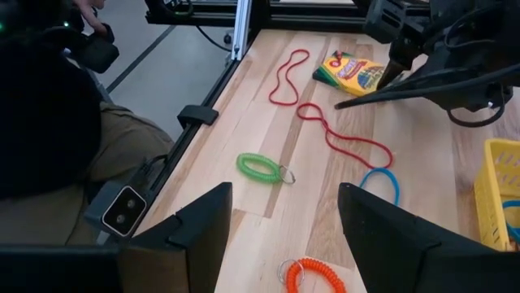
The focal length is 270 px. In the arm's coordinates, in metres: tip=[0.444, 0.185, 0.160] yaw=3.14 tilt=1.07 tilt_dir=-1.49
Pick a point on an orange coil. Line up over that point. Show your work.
Orange coil: pixel (311, 273)
Spot straight below the gripper: (298, 290)
Offset right in the picture ≈ 0.014 m
Offset up in the picture ≈ 0.014 m
Picture right, in the arm's axes = (cos(yaw), sin(yaw)) = (cos(3.14), sin(3.14)) = (-1.000, 0.002)
Picture up, in the arm's axes = (-sin(yaw), cos(yaw)) = (-0.002, -1.000)
Move = offset right × picture right + offset up × picture up = 0.014 × (-1.000, 0.002) + 0.014 × (-0.002, -1.000) = (-0.014, -0.014) m
Goal = tip + move = (0.444, 0.185) + (-0.014, -0.014) = (0.430, 0.171) m
Length of the move = √((-0.014)² + (-0.014)²) = 0.01980 m
Lined up already (within 0.02 m)? 0.01980 < 0.02, so yes
